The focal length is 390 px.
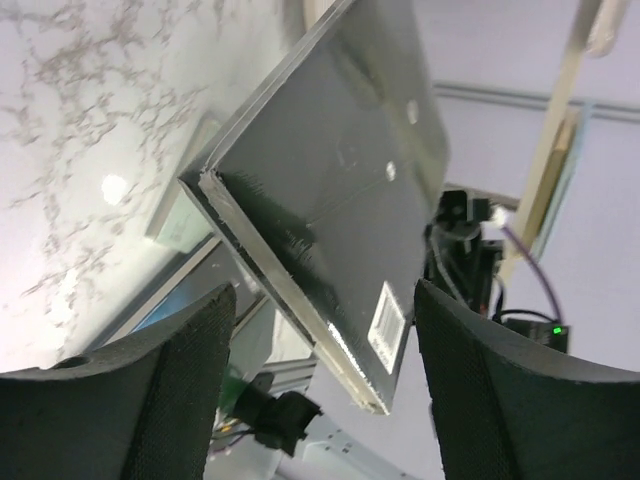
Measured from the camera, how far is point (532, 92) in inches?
34.06

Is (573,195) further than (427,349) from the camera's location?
Yes

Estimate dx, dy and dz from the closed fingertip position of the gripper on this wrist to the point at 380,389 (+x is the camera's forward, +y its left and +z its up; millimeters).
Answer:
(27, -26, -48)

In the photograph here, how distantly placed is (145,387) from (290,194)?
78 mm

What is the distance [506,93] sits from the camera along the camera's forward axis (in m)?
0.890

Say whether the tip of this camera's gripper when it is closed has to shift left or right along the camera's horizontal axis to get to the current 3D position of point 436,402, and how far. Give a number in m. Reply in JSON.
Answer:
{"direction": "right", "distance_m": 0.035}

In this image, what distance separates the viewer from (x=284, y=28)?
51.2cm

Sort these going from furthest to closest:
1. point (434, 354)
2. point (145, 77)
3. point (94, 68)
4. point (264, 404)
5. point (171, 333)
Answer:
point (264, 404)
point (145, 77)
point (94, 68)
point (434, 354)
point (171, 333)

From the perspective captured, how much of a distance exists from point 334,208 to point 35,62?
0.285 m

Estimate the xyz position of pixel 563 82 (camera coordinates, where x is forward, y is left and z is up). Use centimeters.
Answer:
(36.8, -22.6, 15.1)

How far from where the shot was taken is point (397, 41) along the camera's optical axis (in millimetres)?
238

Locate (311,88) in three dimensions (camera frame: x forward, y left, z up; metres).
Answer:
(0.154, 0.006, 0.060)

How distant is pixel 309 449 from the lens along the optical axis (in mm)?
574

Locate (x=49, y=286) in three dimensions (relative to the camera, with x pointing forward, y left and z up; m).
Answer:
(0.348, 0.249, -0.041)

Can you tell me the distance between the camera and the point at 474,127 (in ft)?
3.027

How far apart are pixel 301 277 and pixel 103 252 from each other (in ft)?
1.072

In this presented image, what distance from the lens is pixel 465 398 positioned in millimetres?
94

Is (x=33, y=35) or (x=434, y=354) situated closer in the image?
(x=434, y=354)

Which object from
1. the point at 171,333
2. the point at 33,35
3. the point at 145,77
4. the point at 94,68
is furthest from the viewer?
the point at 145,77

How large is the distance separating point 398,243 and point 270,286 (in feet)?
0.319

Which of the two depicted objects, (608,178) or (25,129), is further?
(608,178)

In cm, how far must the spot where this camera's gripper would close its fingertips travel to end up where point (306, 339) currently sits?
2.1

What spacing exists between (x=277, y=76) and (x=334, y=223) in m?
0.059

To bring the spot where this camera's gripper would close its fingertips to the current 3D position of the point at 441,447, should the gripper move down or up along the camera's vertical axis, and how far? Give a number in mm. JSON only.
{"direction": "down", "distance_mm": 42}

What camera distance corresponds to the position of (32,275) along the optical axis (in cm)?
33.3

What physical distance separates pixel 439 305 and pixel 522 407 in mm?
52

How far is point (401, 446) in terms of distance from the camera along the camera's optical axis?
849mm
